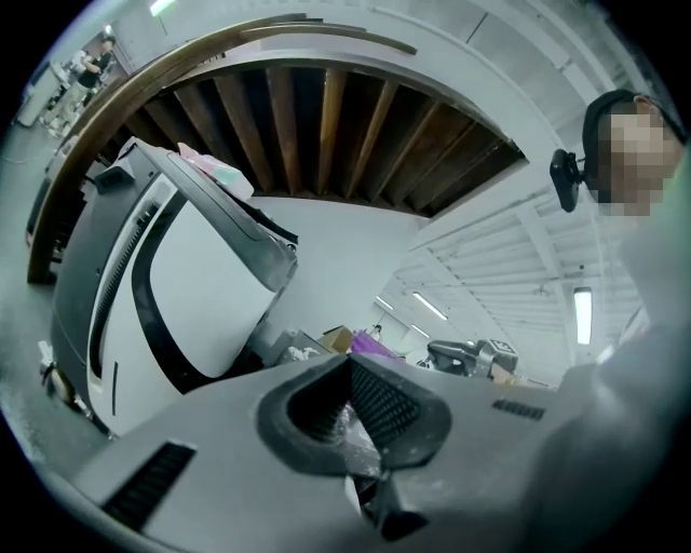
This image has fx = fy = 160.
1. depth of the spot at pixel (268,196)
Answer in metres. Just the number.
1.481
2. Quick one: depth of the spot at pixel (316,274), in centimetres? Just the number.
163.3
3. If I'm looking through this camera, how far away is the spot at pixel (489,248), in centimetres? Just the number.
164.5
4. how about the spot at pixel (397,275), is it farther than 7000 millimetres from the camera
no
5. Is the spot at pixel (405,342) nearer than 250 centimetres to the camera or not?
no
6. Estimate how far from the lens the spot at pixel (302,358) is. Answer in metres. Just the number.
0.416
